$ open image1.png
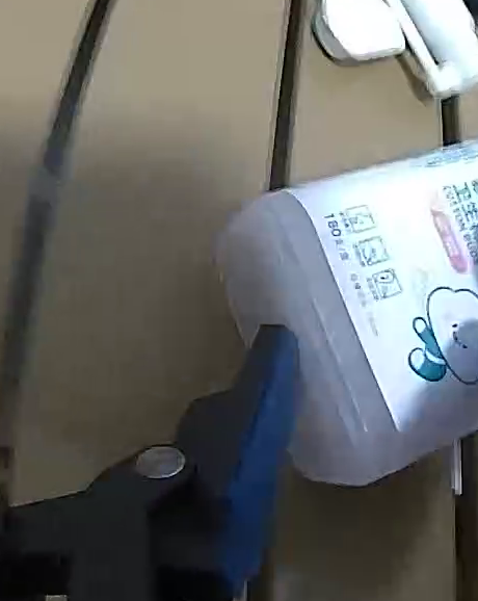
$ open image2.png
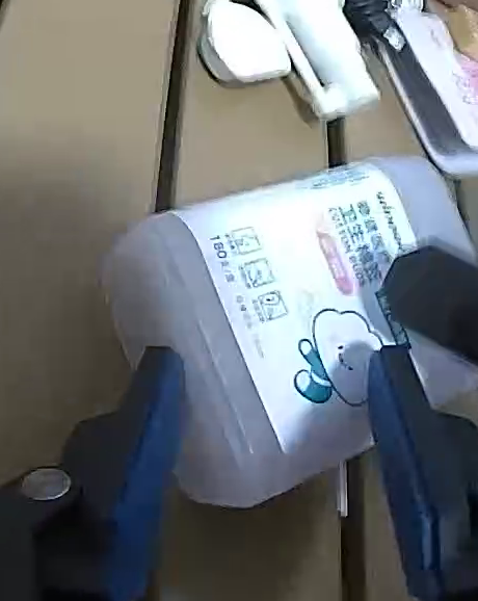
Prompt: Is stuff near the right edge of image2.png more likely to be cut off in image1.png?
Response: yes

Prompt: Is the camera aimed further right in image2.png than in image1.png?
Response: yes

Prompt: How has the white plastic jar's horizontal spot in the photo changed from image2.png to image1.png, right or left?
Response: right

